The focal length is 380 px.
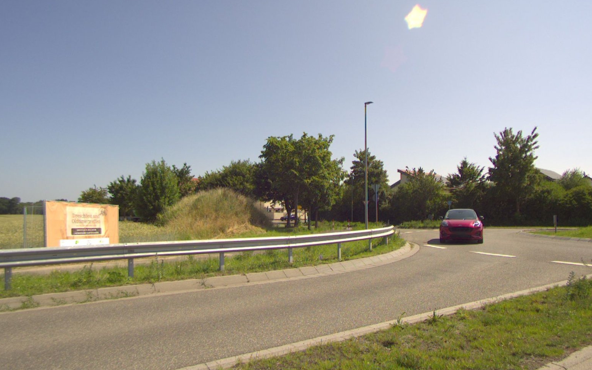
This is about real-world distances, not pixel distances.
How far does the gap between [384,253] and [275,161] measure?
60.8 feet

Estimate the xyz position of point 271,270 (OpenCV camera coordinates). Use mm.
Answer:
(-569, 1908, 8608)

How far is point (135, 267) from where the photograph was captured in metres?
9.07

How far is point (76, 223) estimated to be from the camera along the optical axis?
43.1ft

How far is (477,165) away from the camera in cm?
4664

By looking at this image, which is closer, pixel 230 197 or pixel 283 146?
pixel 230 197

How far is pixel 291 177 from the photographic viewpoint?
102ft

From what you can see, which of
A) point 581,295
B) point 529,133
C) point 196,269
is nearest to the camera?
point 581,295

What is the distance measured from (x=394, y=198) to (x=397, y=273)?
47192mm

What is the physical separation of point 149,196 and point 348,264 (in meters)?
35.5

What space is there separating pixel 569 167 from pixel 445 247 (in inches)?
1808

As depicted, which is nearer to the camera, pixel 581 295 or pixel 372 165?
pixel 581 295

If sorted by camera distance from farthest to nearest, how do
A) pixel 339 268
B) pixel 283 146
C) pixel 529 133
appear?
1. pixel 529 133
2. pixel 283 146
3. pixel 339 268

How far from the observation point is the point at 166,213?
34772 mm

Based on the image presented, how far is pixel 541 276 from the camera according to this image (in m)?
8.16

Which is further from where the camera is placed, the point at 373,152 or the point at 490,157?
the point at 373,152

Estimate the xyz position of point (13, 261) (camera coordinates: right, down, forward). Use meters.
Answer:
(-4.85, 1.26, 6.13)

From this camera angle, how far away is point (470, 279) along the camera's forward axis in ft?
26.0

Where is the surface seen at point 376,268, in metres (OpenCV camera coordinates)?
(2.02, 2.02, 9.48)

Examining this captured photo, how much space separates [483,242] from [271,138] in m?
18.3

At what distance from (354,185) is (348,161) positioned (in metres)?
5.04

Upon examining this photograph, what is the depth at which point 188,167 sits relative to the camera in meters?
60.6

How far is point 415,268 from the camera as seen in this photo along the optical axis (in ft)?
30.8
